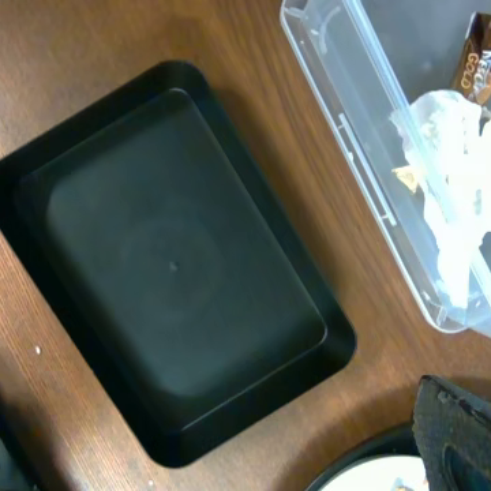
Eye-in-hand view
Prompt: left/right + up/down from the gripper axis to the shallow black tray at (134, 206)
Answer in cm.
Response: 5.7 to the left and 5.8 down

